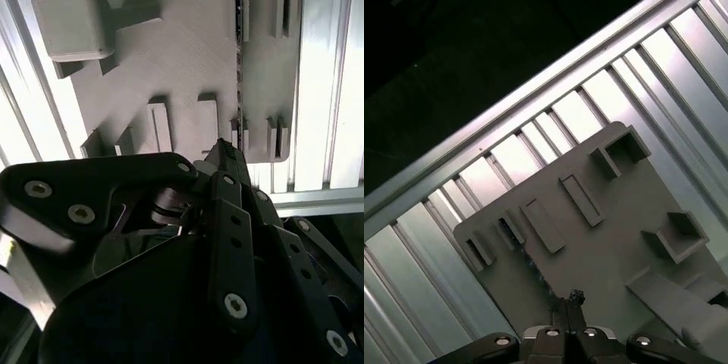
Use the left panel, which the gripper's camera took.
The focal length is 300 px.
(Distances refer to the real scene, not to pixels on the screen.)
The segment joining the point at (315, 300) and the point at (195, 14) has a length of 9.5 inches.
The depth of the grey fixture at (184, 61) is 10.4 inches.
Along the camera's viewing axis, the point at (201, 102) is 10.8 inches out.
The vector from the point at (268, 85) to the grey fixture at (184, 61) has a length of 3.1 inches.
Measured from the camera, the point at (115, 162) is 3.9 inches away.
Given the point at (268, 85) and the point at (315, 300), the farther one from the lens is the point at (268, 85).
The vector from the point at (357, 41) to the point at (115, 162) has a length of 10.0 inches.
